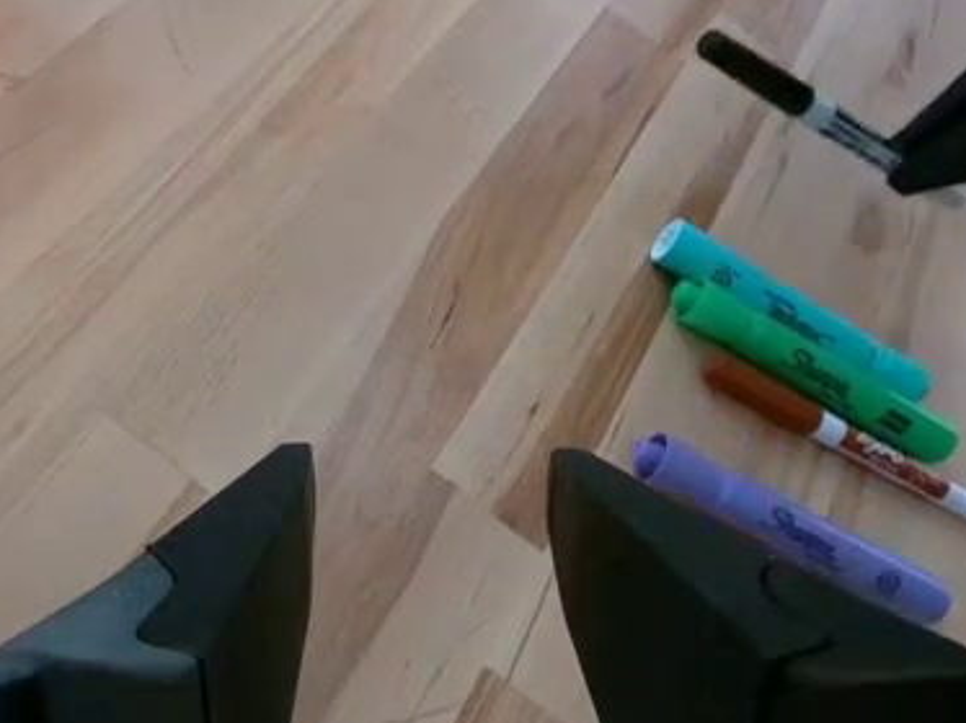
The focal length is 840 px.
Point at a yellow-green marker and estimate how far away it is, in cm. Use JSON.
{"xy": [711, 313], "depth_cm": 30.5}
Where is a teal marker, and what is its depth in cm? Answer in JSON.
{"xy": [688, 251], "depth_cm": 31.2}
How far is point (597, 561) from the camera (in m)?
0.089
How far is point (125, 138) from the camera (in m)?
0.272
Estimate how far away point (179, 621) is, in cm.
6.2
